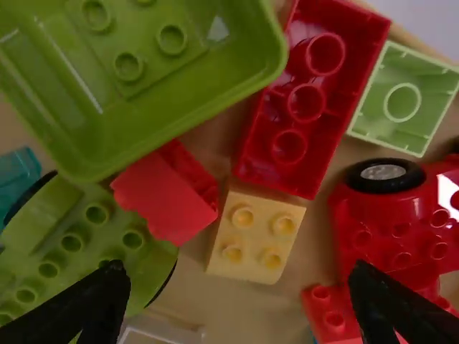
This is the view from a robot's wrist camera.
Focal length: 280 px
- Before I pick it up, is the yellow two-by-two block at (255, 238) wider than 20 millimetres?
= Yes.
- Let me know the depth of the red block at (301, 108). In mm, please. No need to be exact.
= 98
